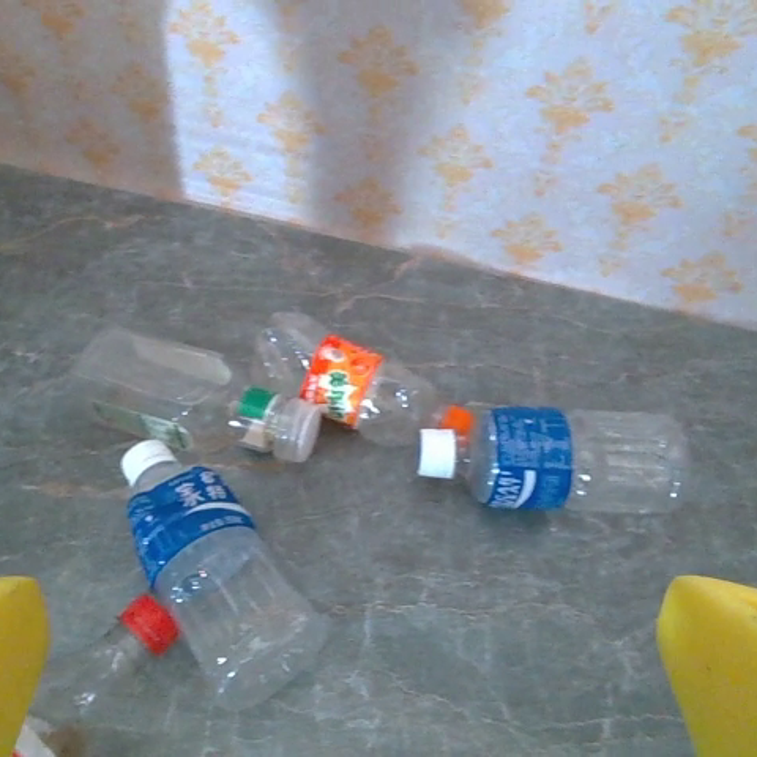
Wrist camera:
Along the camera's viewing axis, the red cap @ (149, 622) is 314 mm out.
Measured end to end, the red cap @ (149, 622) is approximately 30 mm.
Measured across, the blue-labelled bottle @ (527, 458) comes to 61 mm.
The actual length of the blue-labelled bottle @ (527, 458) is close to 160 mm.
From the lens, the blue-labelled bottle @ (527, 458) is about 360 mm away.
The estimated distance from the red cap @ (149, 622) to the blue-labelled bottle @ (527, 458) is 225 mm.
